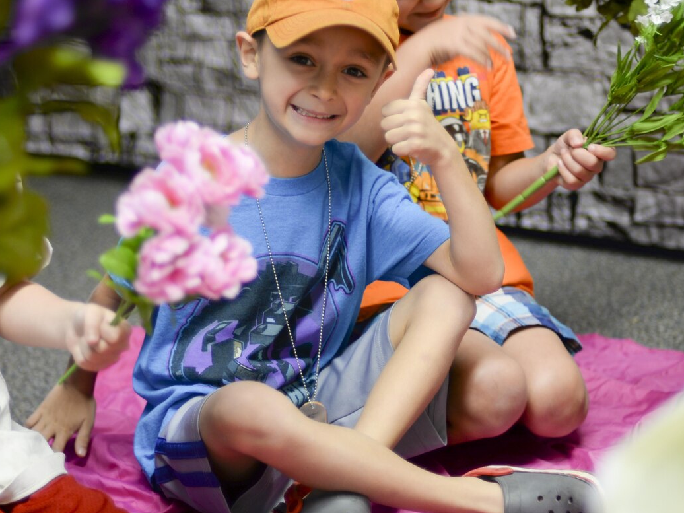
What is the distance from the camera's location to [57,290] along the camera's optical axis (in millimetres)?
2258

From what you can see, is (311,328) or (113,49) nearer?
(113,49)

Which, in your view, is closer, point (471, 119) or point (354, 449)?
point (354, 449)

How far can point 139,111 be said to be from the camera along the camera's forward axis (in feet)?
9.88

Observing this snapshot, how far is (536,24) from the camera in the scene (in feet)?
8.21

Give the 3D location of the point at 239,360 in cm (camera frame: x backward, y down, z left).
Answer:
(-129, 13, 13)

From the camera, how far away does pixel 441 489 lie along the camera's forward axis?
4.05 ft

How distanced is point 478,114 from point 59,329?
86cm

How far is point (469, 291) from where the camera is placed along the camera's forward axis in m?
1.31

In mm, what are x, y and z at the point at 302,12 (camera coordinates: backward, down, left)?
(-1216, -303, 49)

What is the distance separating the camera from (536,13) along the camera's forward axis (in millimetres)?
2496

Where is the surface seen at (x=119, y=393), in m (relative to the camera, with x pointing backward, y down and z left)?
(-1.74, 0.24, 0.39)

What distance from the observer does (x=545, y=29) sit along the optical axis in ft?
8.20

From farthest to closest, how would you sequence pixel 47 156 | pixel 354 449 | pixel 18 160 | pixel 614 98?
pixel 47 156 > pixel 614 98 > pixel 354 449 > pixel 18 160

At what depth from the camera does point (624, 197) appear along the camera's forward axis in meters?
2.54

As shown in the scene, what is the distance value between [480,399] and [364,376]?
17 centimetres

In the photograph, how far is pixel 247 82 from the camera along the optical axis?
2.87 meters

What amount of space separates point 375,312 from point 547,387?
0.28m

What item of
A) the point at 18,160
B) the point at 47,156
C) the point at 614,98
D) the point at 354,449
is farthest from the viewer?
the point at 47,156

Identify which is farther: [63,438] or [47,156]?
[47,156]

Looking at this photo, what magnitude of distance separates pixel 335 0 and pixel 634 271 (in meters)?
1.46

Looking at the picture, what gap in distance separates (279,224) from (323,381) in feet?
0.78

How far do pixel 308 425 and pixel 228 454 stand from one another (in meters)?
0.11
